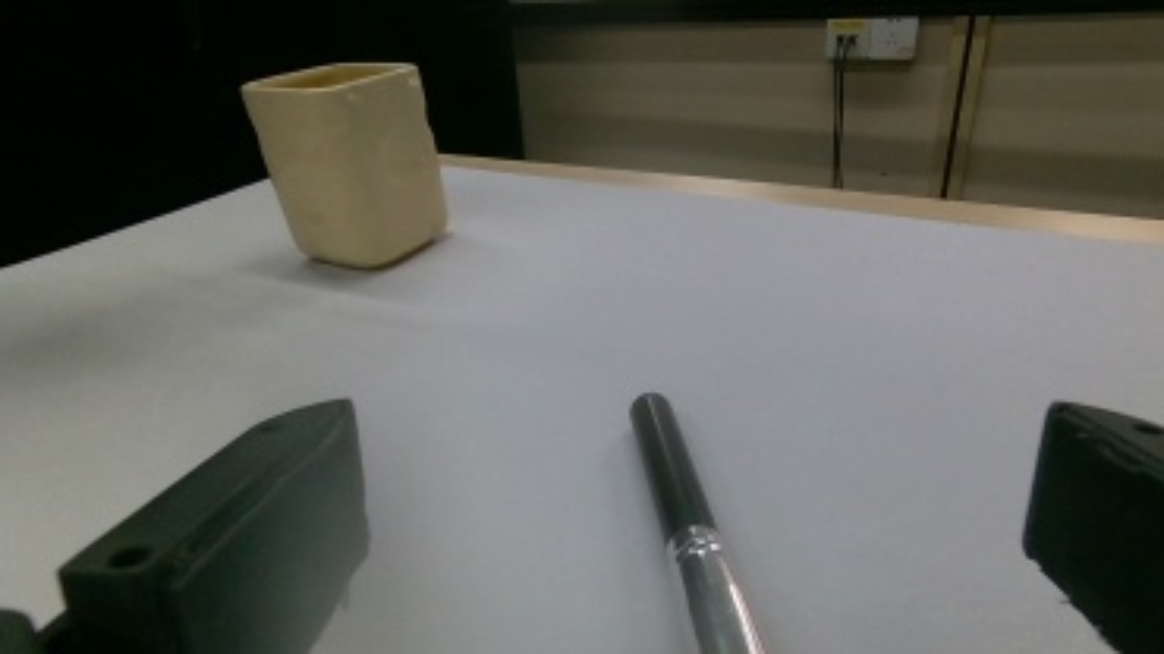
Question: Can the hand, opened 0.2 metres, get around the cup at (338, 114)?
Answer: yes

